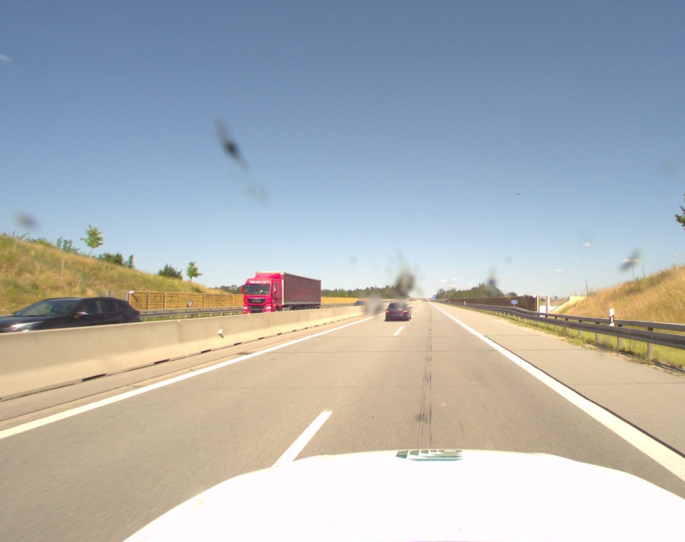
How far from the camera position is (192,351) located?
40.2 feet

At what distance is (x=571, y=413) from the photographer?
4725mm

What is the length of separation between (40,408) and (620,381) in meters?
9.15

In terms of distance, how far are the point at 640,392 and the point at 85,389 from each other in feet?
30.5

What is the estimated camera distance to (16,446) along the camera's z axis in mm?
5010

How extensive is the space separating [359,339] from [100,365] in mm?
8625

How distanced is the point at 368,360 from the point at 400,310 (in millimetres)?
16910

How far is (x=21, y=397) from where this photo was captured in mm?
7428

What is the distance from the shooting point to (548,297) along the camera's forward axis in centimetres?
3056

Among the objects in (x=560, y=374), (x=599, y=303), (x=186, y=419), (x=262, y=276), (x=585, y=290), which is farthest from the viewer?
(x=262, y=276)

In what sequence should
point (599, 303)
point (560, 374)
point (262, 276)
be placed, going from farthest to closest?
1. point (262, 276)
2. point (599, 303)
3. point (560, 374)

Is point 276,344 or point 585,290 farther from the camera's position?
point 585,290

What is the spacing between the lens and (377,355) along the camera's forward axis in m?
10.8

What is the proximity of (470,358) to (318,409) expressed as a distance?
5323 millimetres

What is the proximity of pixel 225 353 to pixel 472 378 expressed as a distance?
7917mm

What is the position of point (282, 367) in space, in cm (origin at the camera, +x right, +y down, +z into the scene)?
(-125, 217, 948)

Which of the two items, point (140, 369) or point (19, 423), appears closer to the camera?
point (19, 423)

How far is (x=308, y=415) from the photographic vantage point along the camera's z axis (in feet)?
17.8

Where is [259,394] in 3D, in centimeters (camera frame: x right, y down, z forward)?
(-127, 200, 690)

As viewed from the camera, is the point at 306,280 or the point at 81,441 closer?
the point at 81,441

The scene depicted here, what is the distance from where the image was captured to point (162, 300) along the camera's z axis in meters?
37.3

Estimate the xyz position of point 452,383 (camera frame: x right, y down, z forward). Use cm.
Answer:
(197, 197, 681)

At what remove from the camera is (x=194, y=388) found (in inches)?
298
